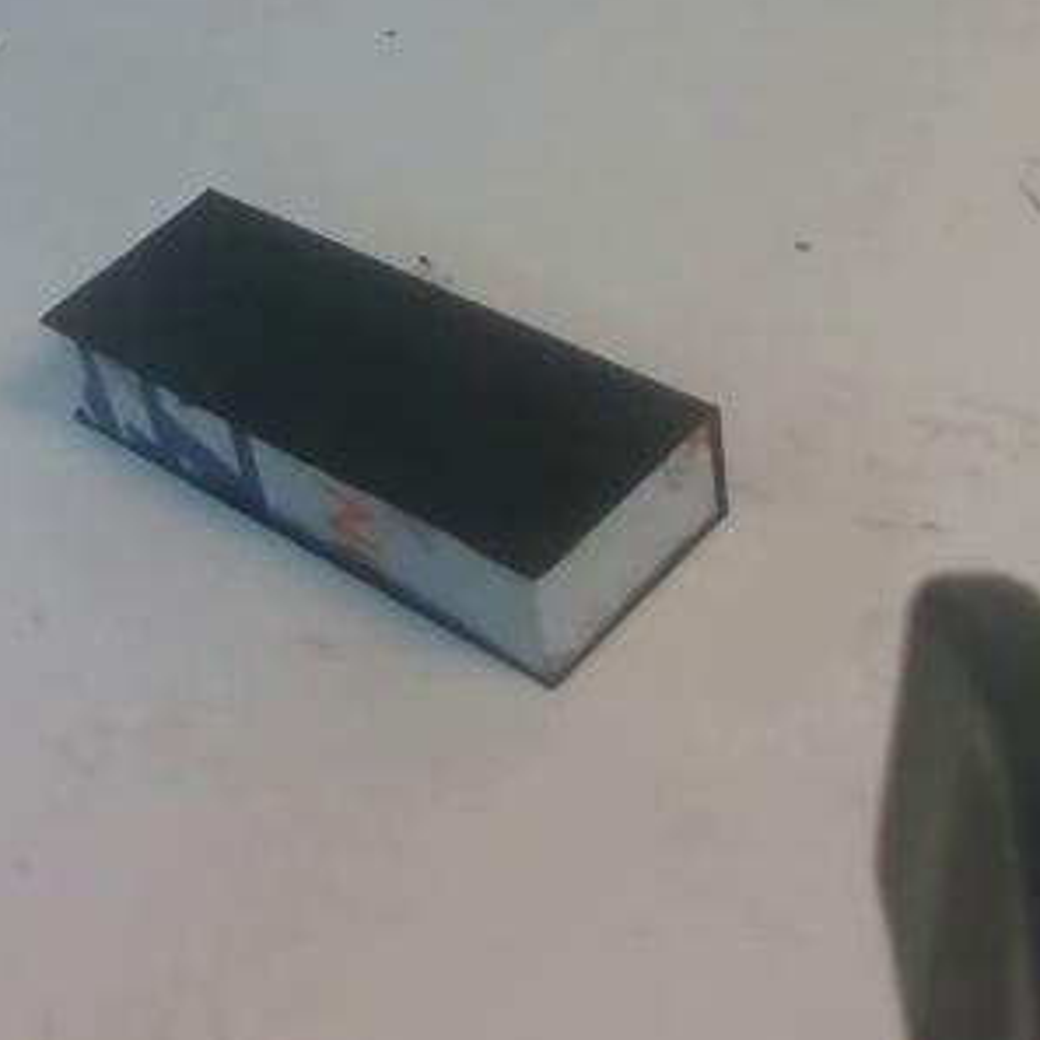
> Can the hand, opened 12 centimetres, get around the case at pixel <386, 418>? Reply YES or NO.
YES
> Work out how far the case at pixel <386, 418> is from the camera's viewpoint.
Looks like 511 millimetres.
